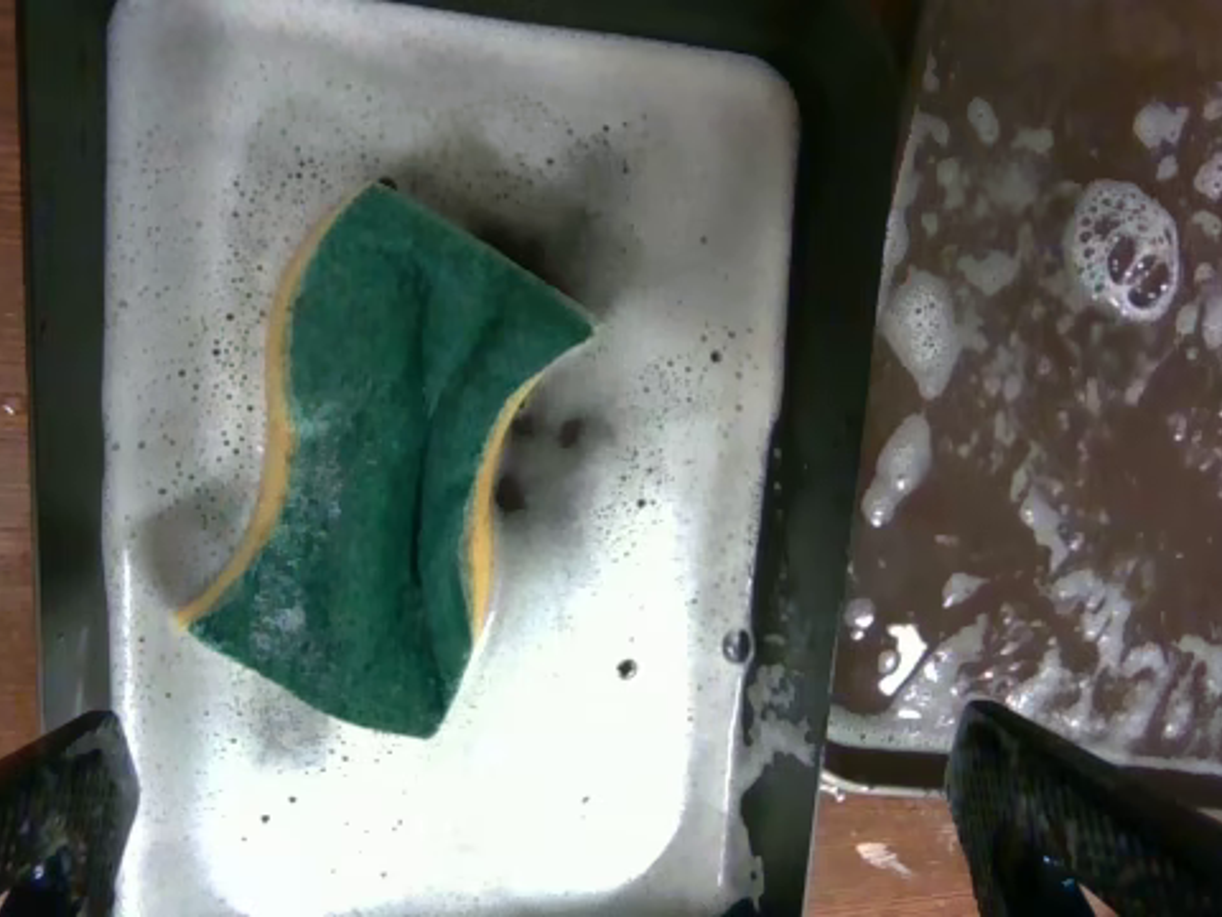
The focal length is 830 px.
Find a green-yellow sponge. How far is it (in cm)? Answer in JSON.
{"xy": [418, 329], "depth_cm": 18.6}
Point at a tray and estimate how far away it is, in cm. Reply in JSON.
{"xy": [604, 793], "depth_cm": 24.0}
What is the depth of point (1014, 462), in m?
0.266
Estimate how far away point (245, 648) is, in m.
0.187
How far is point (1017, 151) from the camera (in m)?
0.250
